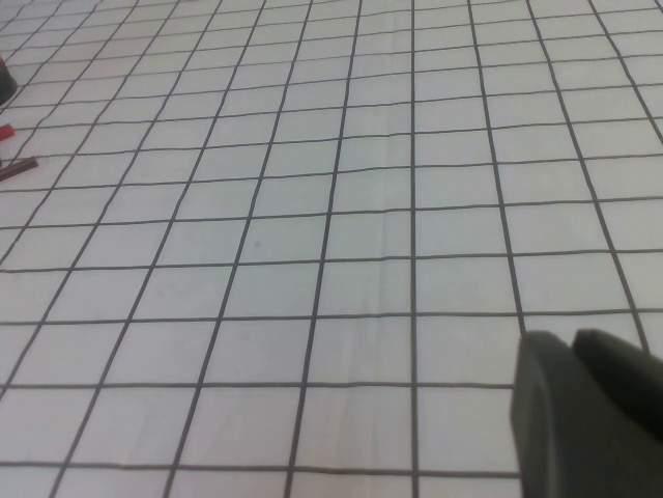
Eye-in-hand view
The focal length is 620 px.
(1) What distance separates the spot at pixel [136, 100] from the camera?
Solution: The distance between the lens and the spot at pixel [136, 100] is 520 millimetres.
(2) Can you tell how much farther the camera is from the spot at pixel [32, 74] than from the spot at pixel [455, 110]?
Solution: Seen from the camera, the spot at pixel [32, 74] lies further off than the spot at pixel [455, 110] by about 166 millimetres.
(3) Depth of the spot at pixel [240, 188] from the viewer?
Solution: From the viewpoint of this photo, the spot at pixel [240, 188] is 407 millimetres away.
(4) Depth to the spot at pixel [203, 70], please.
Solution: Looking through the camera, the spot at pixel [203, 70] is about 540 millimetres away.
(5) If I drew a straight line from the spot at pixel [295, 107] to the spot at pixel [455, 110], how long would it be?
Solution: The direct distance between the spot at pixel [295, 107] and the spot at pixel [455, 110] works out to 119 millimetres.
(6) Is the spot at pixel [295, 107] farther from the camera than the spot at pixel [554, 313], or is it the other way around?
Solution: From the camera's viewpoint, the farther of the spot at pixel [295, 107] and the spot at pixel [554, 313] is the spot at pixel [295, 107].
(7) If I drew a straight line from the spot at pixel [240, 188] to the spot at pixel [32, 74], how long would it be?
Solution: Straight-line distance, the spot at pixel [240, 188] to the spot at pixel [32, 74]: 319 millimetres.
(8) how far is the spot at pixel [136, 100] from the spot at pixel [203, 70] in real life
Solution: distance from the spot at pixel [203, 70] to the spot at pixel [136, 100] is roughly 63 millimetres
